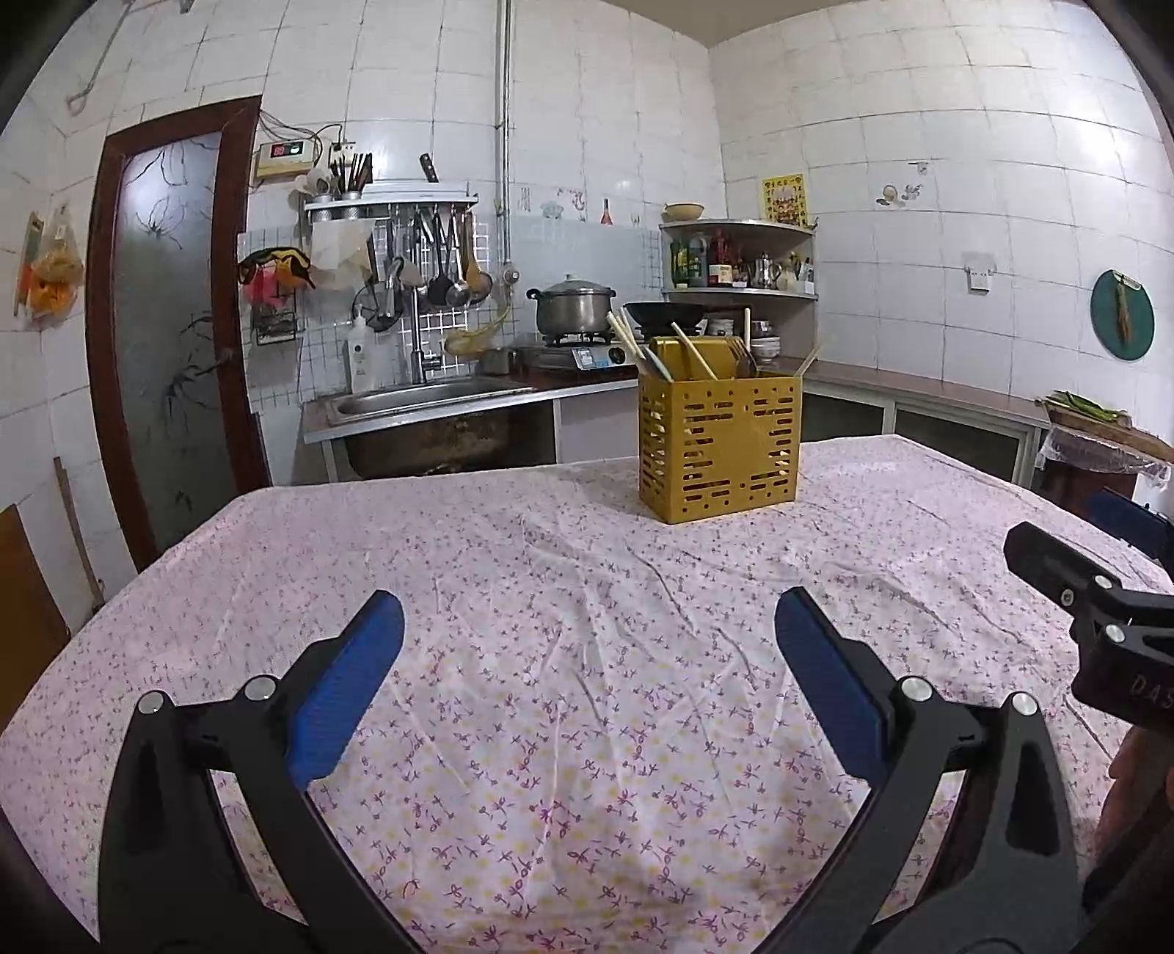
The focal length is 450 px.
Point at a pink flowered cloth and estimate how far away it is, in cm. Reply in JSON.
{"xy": [588, 753], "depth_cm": 18.0}
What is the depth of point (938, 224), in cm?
125.7
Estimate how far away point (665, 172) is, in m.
1.864
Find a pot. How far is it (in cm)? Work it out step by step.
Pixel: (577, 306)
Opposite edges: (536, 308), (611, 301)
Size in the image = sqrt((611 - 536)**2 + (308 - 301)**2) = 75 px
Real size ~ 23.8 cm
Distance = focal length * real size / size in the image = 450 * 23.8 / 75 = 142.8 cm
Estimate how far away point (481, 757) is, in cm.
17.6
